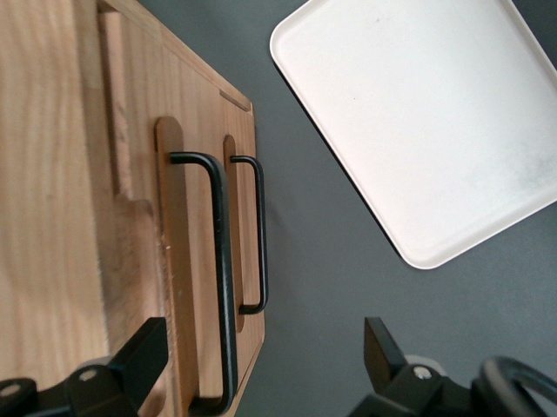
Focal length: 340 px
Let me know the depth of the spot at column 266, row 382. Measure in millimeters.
510 mm.
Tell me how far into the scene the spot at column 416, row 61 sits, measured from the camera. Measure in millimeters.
421 mm.
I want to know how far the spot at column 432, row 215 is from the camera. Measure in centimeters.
44.1 cm.
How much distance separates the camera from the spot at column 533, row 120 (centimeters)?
40.9 cm.
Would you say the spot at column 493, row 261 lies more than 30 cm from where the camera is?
Yep.
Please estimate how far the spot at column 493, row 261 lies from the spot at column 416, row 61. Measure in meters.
0.278 m.
